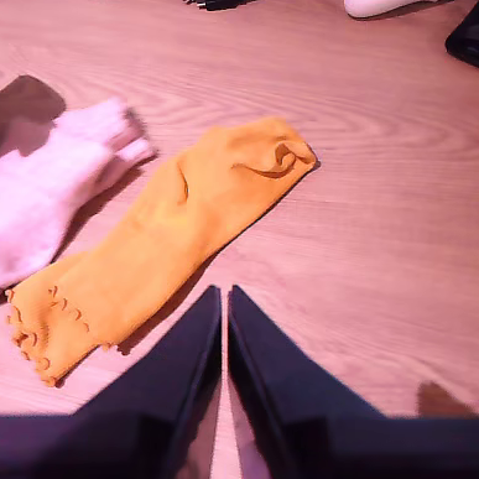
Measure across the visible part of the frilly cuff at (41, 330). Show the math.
Real span ≈ 4.9 cm
Edges: (20, 348), (74, 305)
Span in pixels = sqrt((74 - 20)^2 + (348 - 305)^2) = 69 px
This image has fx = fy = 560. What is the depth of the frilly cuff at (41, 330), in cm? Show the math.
Distance from the camera = focal length * real span / span in pixels = 560 * 4.9 / 69 = 39.8 cm
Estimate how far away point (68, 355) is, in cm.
38.4
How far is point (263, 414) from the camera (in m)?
0.084
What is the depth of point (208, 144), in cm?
42.5
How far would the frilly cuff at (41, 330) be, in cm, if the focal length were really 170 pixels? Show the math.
Distance from the camera = focal length * real span / span in pixels = 170 * 4.9 / 69 = 12.1 cm
